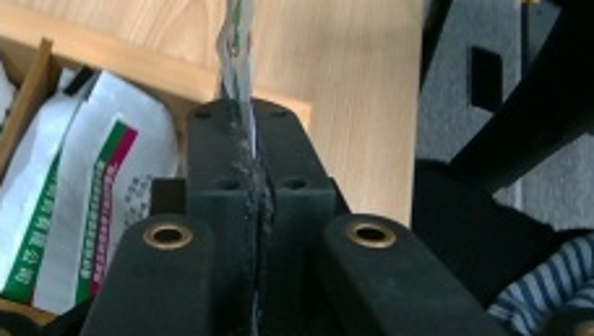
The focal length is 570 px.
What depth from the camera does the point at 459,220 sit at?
0.375 metres

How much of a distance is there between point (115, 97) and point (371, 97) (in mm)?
157

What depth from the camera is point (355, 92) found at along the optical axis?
28.3 cm

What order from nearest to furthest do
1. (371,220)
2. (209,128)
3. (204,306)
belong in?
1. (204,306)
2. (371,220)
3. (209,128)

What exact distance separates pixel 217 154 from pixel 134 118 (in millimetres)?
70

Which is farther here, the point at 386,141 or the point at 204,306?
the point at 386,141

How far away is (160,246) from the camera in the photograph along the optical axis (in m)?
0.075

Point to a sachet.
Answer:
(238, 27)

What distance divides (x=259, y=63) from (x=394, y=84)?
0.233 ft

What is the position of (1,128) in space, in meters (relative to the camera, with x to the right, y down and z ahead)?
(-0.083, -0.011, 0.148)

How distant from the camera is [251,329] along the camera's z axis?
0.296ft

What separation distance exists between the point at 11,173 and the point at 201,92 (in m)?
0.057

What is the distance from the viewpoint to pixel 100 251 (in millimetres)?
141

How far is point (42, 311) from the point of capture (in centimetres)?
12.3

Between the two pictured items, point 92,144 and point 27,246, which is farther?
point 92,144

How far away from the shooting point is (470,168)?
0.543 meters

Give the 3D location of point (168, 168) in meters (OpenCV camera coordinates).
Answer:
(-0.039, 0.000, 0.166)

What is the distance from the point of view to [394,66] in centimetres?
29.9
